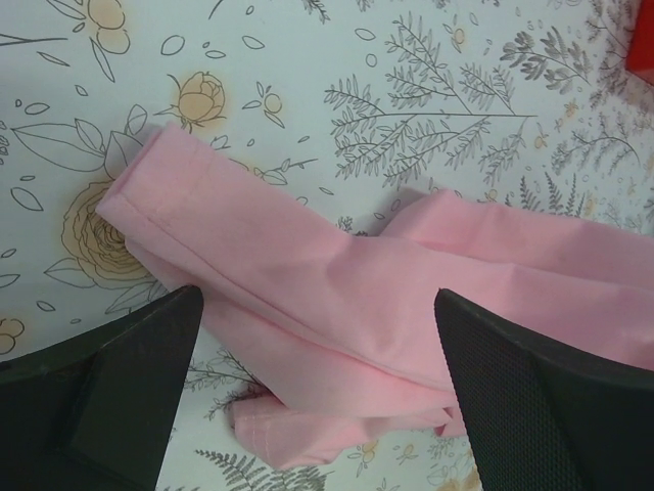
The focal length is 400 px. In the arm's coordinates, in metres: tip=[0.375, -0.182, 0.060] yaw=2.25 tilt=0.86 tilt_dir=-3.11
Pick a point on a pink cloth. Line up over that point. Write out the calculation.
Pink cloth: at (323, 309)
Going straight down, the gripper lands at: (290, 285)
Gap right in the picture: about 0.013 m
Gap up in the picture: about -0.011 m
Picture right, in the arm's axes = (cos(yaw), sin(yaw)) = (cos(2.25), sin(2.25)) = (-0.628, 0.778)
Picture up, in the arm's axes = (-sin(yaw), cos(yaw)) = (-0.778, -0.628)
Move = gap right * picture right + gap up * picture up = 0.013 * (-0.628, 0.778) + (-0.011) * (-0.778, -0.628) = (0.000, 0.017) m
Goal = tip + move = (0.375, -0.182) + (0.000, 0.017) = (0.375, -0.165) m
Length of the move = sqrt(0.000^2 + 0.017^2) = 0.017 m
Lined up before the move (within 0.02 m)? 0.017 < 0.02, so yes
